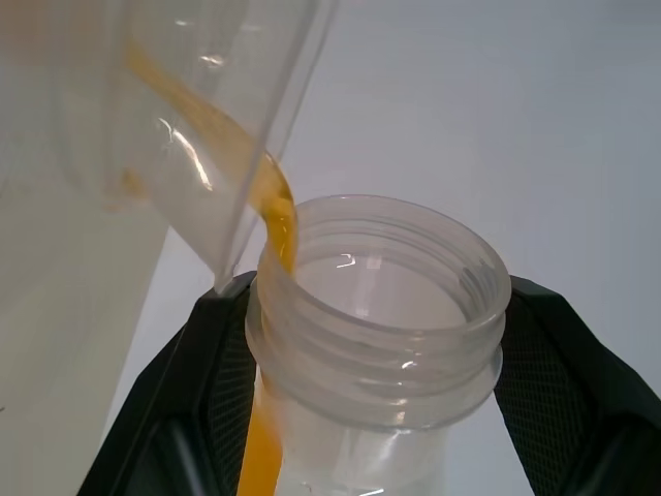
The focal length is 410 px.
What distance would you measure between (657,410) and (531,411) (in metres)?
0.02

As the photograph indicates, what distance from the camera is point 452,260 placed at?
3.67 inches

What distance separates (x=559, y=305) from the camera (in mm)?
77

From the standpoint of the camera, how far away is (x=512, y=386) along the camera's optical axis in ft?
0.26

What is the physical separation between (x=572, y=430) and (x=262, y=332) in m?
0.05

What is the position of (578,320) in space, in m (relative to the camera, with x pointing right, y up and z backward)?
(0.046, -0.013, -0.073)

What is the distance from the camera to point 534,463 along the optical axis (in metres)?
0.07

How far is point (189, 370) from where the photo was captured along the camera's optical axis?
6.4 cm

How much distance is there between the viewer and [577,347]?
0.07m

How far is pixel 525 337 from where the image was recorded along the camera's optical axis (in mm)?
76

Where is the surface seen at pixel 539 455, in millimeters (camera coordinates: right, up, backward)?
(38, -37, -72)

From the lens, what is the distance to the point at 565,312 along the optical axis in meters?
0.07

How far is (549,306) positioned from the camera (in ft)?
0.25

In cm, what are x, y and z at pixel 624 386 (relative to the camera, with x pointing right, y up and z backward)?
(4.6, -2.1, -6.2)
